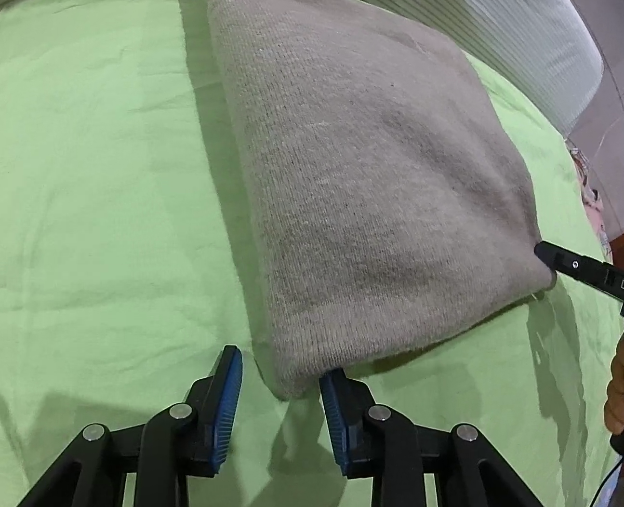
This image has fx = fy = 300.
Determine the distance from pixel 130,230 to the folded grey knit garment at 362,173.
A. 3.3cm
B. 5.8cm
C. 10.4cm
C.

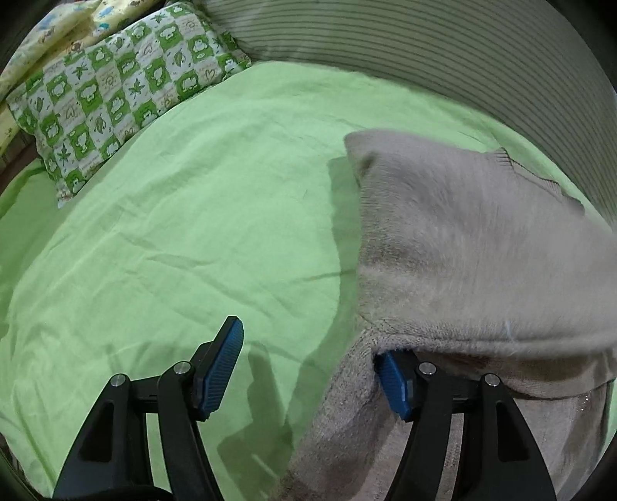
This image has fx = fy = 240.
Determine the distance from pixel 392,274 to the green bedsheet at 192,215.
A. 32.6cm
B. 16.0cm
B.

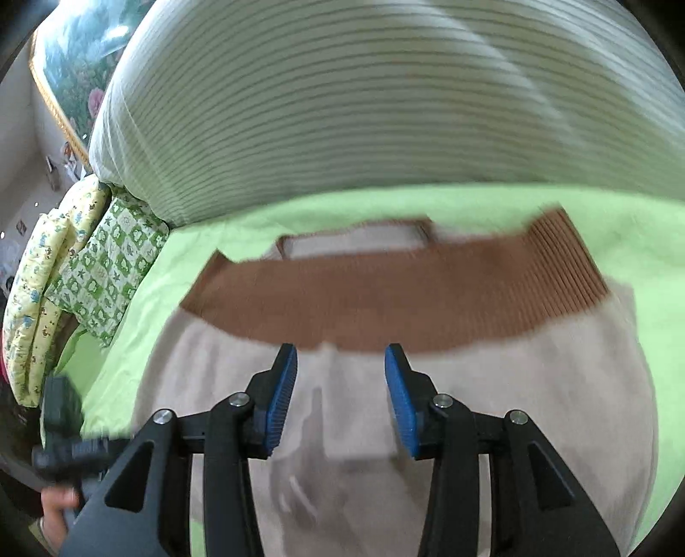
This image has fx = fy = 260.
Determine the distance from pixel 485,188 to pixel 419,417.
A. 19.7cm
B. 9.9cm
A.

